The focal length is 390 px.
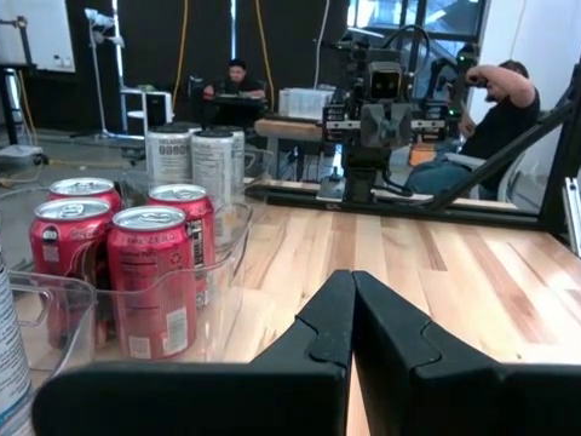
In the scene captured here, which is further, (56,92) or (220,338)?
(56,92)

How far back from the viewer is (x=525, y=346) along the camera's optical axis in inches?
13.20

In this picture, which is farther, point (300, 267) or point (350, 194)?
point (350, 194)

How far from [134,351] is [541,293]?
416 millimetres

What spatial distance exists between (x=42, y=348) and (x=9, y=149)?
392.7cm

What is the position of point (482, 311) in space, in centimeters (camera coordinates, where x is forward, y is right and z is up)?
(37.7, 19.2, -9.4)

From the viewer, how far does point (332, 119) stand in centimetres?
56.1

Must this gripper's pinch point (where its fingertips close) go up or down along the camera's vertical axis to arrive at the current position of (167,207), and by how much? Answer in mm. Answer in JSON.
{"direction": "up", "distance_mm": 29}

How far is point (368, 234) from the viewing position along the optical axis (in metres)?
0.54

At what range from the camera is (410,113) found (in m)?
0.51

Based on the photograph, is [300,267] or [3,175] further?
[3,175]

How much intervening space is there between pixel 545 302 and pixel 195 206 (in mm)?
377

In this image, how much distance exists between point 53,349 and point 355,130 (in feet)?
1.43

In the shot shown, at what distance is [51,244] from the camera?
12.18 inches

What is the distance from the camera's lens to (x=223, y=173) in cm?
53.6

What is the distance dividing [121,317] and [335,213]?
1.179ft

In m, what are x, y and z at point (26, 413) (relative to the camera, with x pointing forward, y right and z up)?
(0.244, -0.159, -0.118)

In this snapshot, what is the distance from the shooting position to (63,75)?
3.52m

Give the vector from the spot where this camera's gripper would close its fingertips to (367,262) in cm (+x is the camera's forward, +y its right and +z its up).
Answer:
(35.9, 7.6, -3.3)

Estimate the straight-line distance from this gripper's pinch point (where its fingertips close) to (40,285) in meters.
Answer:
0.27

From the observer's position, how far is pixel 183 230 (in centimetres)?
32.3

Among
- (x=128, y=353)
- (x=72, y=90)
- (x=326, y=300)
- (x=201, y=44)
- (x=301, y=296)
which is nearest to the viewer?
(x=326, y=300)

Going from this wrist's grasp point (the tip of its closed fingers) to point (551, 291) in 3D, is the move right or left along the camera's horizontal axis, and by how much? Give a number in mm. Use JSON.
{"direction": "right", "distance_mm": 279}

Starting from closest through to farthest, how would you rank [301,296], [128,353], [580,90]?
[128,353], [301,296], [580,90]

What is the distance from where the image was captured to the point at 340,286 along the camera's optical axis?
93 millimetres

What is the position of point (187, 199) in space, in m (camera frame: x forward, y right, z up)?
(0.364, -0.093, 0.017)

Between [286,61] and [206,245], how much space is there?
2.92 m
